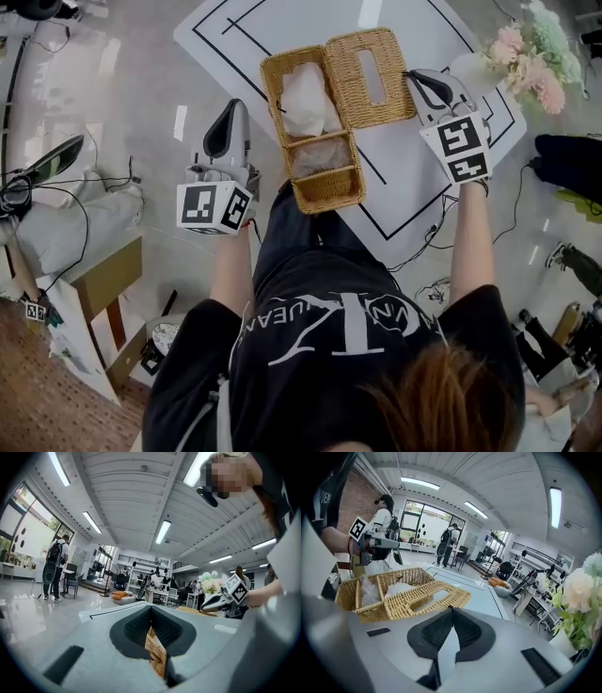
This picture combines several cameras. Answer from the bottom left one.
Estimate how far from the lens the surface at [190, 579] is. Round it.
Around 463 cm.
From this vantage point, how far off is the surface at [168, 557]? Round it.
Around 421 cm.
From where this photo was taken, how far away is the surface at [170, 595]? Round it.
Around 337 cm.
Distance of the surface at [192, 565] from the lens? Round it.
Around 421 cm.
i need the depth for the surface at [202, 539]
Round it.
Around 228 cm.
